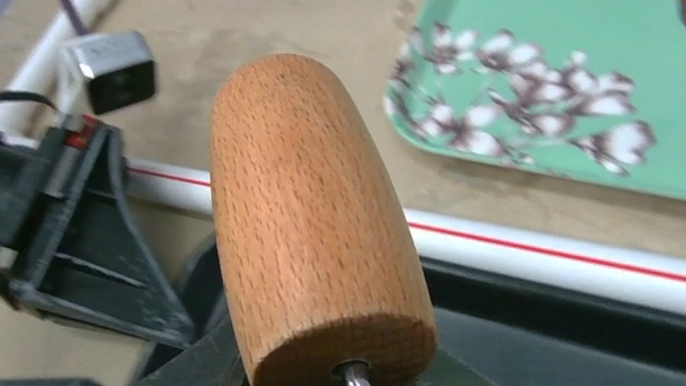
> In the real world, how wide is the wooden roller @ <329, 306> (millimeters)? No need to be exact. Write numbers in words.
twenty-nine millimetres
> Estimate the true distance between the wooden roller @ <329, 306> and the green tray @ <558, 79>. (in millimeters) No need to be exact. Write numbers in words.
two hundred sixty millimetres
> Now determine: the green tray or the wooden roller @ <329, 306>, which is farther from the camera?
the green tray
